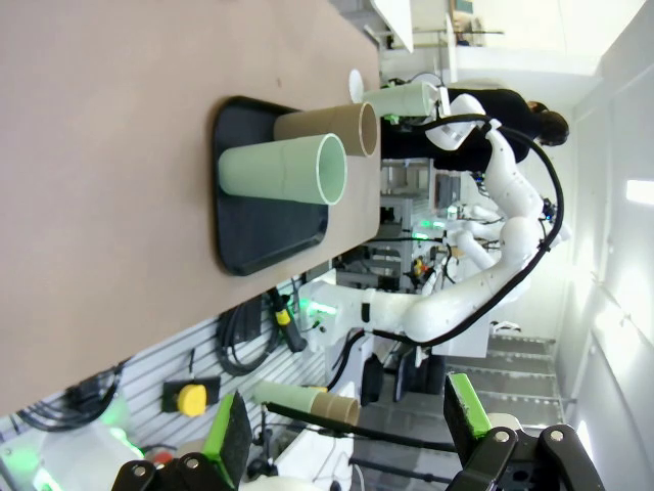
> Which is further into the scene, the tray near <246, 239> or point <55, 404>? Answer in JSON.
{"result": "tray near <246, 239>"}
> If you stretched a string from point <561, 57> straight to the tray near <246, 239>, how long would it be in centimeters? Answer in JSON.
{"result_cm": 408.3}
> is point <635, 173> more distant from the lens than point <561, 57>
Answer in JSON.
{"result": false}
> Depth-wise, point <198, 127> or point <304, 65>: which comes first? Answer in JSON.
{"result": "point <198, 127>"}
> Distance from camera: which is greater, point <589, 262> or point <131, 157>? Answer in JSON.
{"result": "point <589, 262>"}
> What distance is there between point <635, 173> and point <131, 157> in centimeters? Answer in JSON.
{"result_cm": 367.6}
